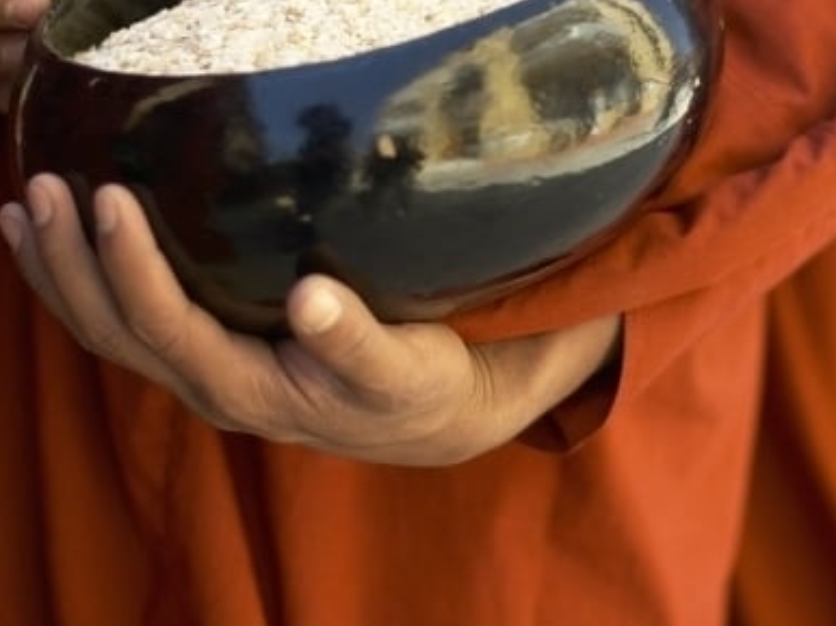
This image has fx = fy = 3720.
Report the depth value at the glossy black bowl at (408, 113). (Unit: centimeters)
Around 116.7 centimeters.
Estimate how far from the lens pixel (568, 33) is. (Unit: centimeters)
Its depth is about 119.0 centimeters.
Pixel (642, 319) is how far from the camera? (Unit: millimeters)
Around 1315 millimeters.
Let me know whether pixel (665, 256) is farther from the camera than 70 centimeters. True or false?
True
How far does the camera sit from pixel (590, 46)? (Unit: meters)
The camera is 1.194 meters from pixel (590, 46).
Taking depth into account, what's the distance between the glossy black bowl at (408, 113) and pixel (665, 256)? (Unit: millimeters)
approx 157 millimeters
